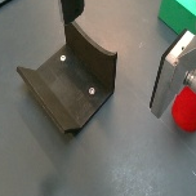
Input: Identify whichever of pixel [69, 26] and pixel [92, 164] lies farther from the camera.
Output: pixel [69, 26]
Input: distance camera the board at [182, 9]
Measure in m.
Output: 0.371
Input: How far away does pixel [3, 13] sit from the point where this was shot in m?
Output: 0.434
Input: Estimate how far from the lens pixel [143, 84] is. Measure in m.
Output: 0.354
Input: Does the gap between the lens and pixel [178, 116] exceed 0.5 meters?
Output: no
